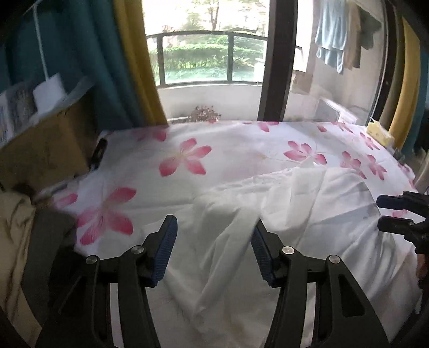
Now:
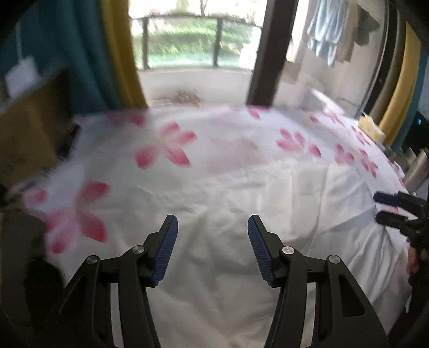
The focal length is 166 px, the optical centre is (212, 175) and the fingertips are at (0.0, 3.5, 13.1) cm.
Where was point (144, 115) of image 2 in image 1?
[164, 131]
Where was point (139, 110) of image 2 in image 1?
[160, 126]
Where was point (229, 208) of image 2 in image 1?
[236, 208]
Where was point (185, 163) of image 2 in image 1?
[202, 172]
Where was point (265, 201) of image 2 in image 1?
[268, 201]
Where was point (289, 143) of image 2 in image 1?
[295, 153]
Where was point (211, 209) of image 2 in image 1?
[220, 209]
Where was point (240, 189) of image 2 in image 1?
[247, 192]
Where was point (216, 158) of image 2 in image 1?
[229, 167]
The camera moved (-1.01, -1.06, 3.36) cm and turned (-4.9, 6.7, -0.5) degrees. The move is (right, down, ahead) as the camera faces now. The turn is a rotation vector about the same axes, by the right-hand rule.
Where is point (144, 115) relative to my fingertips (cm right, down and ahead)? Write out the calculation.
In image 1: (164, 131)
Lens distortion: too large to triangulate
Depth ≈ 27.9 cm
Right of the camera ≈ -12.9 cm
Down from the camera ≈ -11.3 cm
From the fingertips = (right, down, depth) − fingertips = (-12.9, -11.3, 27.9) − (0.0, 3.5, 13.1) = (-12.9, -14.8, 14.8) cm
If I closed now, would that point be between the fingertips? no
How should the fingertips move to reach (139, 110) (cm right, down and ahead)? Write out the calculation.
In image 1: (160, 126)
Lens distortion: too large to triangulate
Depth ≈ 28.6 cm
Right of the camera ≈ -14.4 cm
Down from the camera ≈ -12.9 cm
From the fingertips = (right, down, depth) − fingertips = (-14.4, -12.9, 28.6) − (0.0, 3.5, 13.1) = (-14.4, -16.4, 15.5) cm
If I closed now, would that point be between the fingertips? no
